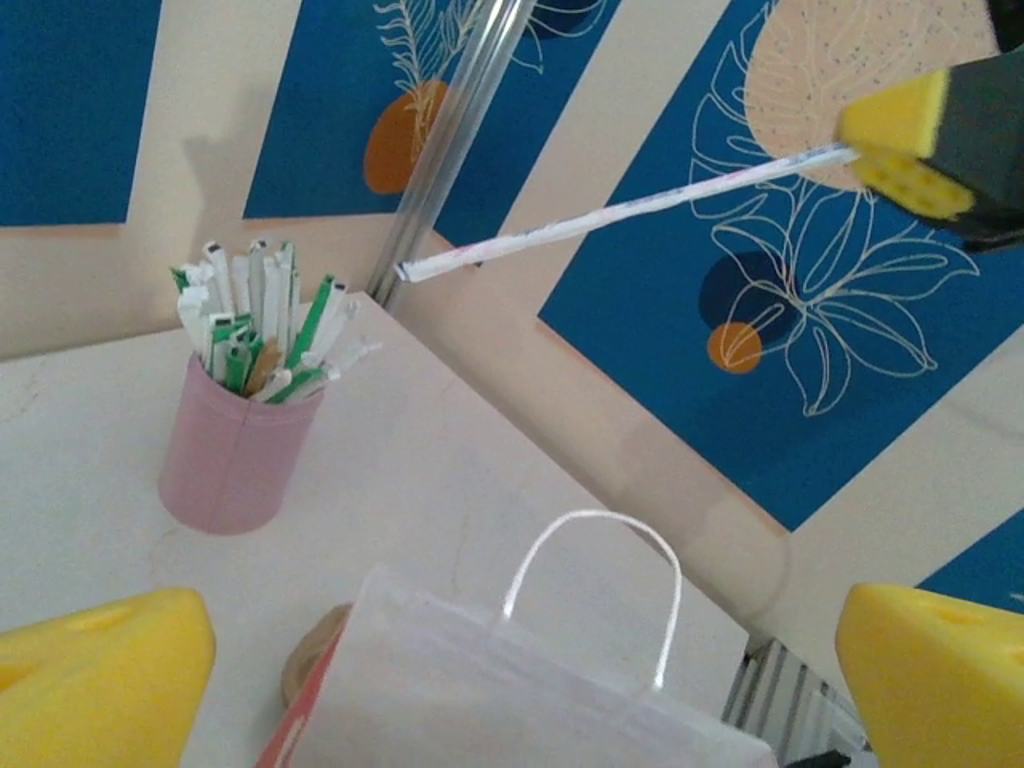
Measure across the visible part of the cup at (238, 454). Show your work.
Physical size ≈ 9.6 cm
Endpoints: (172, 436), (292, 470)
Size in pixels = √((292 - 172)² + (470 - 436)²) = 125 px
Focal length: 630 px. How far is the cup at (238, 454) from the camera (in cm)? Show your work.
Distance from the camera = focal length · physical size / size in pixels = 630 · 9.6 / 125 = 48.4 cm
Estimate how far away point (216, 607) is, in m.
0.49
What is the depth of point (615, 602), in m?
0.70
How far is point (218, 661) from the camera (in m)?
0.46
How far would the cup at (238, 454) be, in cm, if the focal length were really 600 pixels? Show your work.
Distance from the camera = focal length · physical size / size in pixels = 600 · 9.6 / 125 = 46.1 cm
